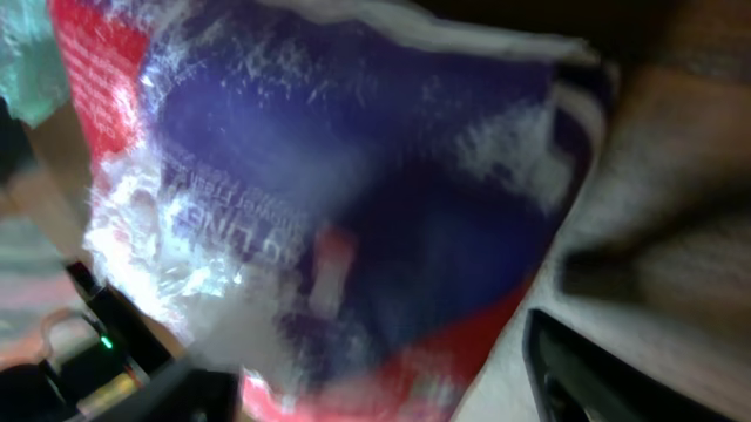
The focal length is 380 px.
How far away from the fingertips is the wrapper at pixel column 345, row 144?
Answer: I'd put it at 2.2 inches.
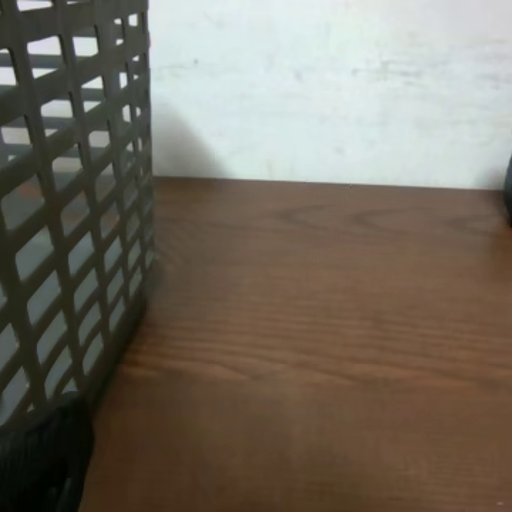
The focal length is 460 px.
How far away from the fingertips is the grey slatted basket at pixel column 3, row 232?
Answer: I'd put it at 5.5 inches.
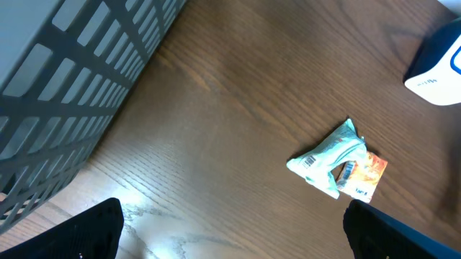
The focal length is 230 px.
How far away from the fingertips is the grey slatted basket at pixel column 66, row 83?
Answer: I'd put it at 5.0 inches.
